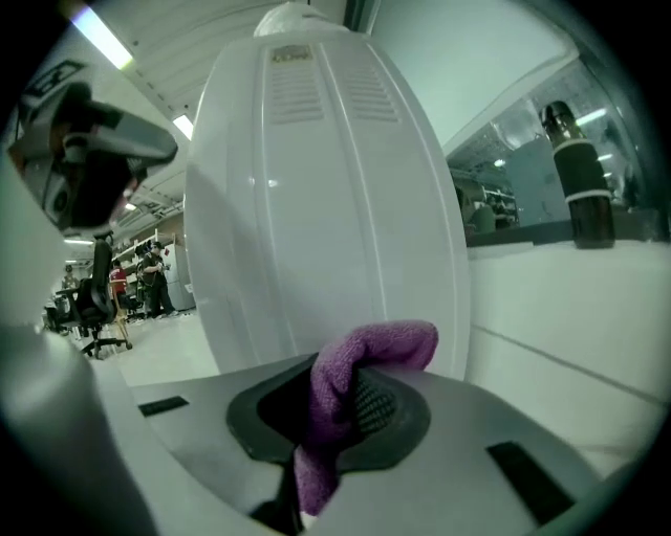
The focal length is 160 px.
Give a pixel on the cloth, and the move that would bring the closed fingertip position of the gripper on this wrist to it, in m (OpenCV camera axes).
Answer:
[351,365], offset (0.015, -0.004, -0.028)

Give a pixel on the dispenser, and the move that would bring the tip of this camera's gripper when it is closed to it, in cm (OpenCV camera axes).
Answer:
(315,209), offset (-1.0, -10.4, 1.4)

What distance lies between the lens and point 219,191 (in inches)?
4.31

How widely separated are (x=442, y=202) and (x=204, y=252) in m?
0.226

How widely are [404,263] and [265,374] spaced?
130 millimetres

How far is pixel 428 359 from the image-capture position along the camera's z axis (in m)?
0.093

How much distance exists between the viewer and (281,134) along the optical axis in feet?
0.367

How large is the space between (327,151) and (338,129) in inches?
1.15

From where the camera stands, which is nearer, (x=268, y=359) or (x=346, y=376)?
(x=346, y=376)

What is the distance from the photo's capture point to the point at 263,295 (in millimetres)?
120

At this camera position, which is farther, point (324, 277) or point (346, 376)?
point (324, 277)

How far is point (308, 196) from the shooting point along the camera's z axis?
0.119 m

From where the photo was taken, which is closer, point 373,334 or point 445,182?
point 373,334

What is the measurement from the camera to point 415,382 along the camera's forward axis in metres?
0.061

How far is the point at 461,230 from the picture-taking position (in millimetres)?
139

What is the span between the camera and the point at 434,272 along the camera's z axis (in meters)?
0.137

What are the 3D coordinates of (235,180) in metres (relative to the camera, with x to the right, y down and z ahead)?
(-0.086, -0.079, 0.110)

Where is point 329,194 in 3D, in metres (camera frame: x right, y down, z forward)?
(-0.005, -0.065, 0.121)

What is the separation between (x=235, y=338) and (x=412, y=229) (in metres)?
0.182
